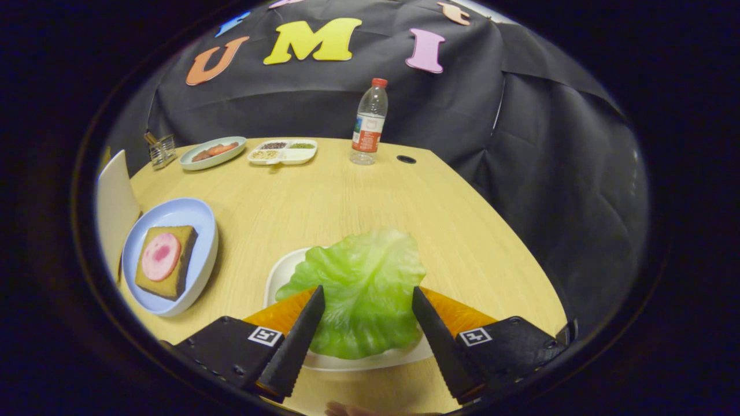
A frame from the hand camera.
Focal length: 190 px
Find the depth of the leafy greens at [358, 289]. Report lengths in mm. 136 mm.
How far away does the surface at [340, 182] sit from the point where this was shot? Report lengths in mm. 339 mm.
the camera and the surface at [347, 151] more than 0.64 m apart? Nope.
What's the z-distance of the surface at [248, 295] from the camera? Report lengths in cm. 13.4 cm.
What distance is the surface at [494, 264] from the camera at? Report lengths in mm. 223 mm.
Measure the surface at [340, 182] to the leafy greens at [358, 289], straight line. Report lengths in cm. 24.8 cm.
